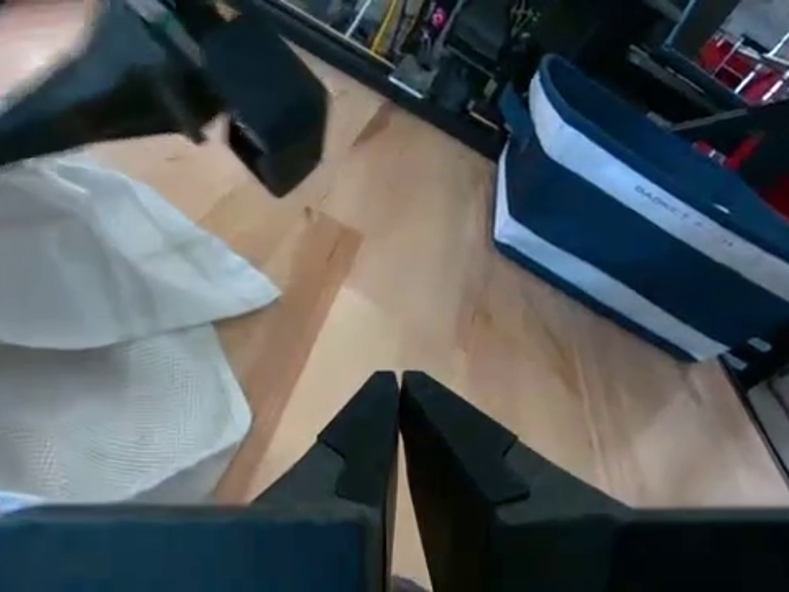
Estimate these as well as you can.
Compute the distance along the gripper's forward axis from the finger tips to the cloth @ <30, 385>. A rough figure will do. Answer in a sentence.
The gripper's remaining advance to be level with the cloth @ <30, 385> is 6 cm.
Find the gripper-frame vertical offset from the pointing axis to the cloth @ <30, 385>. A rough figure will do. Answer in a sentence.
In the gripper's own frame, the vertical correction needed to align with the cloth @ <30, 385> is 3 cm down.
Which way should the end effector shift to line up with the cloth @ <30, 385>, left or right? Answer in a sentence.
To reach the cloth @ <30, 385>, the hand has to go left.
